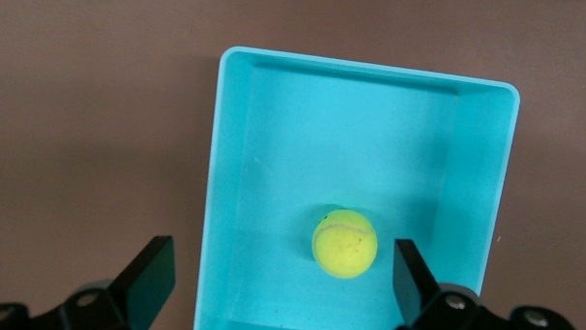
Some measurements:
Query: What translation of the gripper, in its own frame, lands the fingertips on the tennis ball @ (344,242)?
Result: Right 4.3 cm, then down 8.5 cm, then forward 17.9 cm
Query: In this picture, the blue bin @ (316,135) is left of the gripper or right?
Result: Right
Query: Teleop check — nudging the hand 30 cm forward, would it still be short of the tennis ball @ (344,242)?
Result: Nope
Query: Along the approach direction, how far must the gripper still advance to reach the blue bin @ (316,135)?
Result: 23.9 cm
